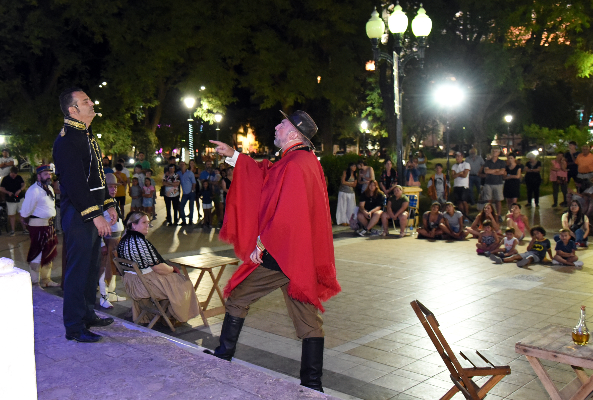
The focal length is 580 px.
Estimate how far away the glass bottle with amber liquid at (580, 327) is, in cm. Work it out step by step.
Edge pixels: (582, 305), (582, 345)
Actual size ≈ 26.8 cm
Size in pixels = 345 - 305 = 40 px
Depth = focal length · actual size / size in pixels = 580 · 26.8 / 40 = 388.6 cm
